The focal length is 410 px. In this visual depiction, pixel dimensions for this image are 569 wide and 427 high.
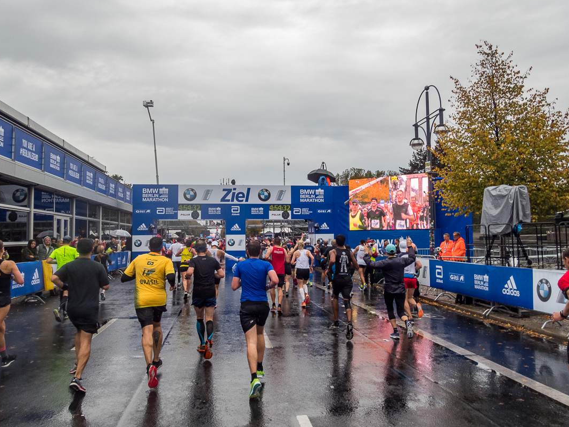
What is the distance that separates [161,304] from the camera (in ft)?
18.7

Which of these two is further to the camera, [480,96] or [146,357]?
[480,96]

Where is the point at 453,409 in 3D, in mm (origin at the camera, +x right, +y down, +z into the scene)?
(1903, 2209, 4679)

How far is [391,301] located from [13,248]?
15421 mm

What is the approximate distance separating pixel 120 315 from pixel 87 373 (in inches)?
188

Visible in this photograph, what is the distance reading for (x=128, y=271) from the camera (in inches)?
225

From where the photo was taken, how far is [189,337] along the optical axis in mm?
8049

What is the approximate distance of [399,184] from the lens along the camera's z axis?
24.7 metres

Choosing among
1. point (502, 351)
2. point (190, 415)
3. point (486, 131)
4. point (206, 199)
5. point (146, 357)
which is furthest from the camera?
point (206, 199)

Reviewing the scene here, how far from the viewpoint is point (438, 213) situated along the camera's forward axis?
80.8ft

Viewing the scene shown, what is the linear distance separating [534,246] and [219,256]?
12.9m

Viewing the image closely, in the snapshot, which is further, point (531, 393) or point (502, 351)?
point (502, 351)

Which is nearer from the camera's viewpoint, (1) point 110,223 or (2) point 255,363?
(2) point 255,363

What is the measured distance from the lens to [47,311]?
11.1 metres

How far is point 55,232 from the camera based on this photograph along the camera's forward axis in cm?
1992

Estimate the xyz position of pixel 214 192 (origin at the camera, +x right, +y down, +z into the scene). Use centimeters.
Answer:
(-421, -124, 2466)

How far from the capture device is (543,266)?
486 inches

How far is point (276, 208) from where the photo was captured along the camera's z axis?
25.0 meters

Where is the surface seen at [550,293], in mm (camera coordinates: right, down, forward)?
(5597, 1687, 8779)

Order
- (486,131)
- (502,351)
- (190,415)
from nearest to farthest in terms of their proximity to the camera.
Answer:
1. (190,415)
2. (502,351)
3. (486,131)

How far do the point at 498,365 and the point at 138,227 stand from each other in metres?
21.3

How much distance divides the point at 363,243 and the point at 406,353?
29.6 ft

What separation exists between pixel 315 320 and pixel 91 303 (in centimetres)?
578
